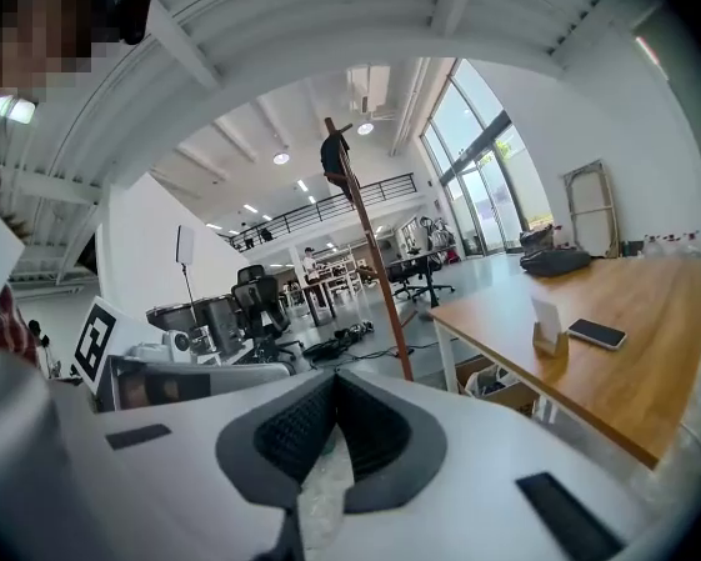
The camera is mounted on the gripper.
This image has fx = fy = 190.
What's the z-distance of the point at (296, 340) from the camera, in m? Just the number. 2.53
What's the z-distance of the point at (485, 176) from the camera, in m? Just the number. 3.81
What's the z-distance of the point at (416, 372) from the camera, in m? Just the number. 1.20
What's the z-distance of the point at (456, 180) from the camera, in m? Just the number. 4.85
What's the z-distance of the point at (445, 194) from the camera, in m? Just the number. 5.58
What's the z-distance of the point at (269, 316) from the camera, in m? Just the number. 2.00
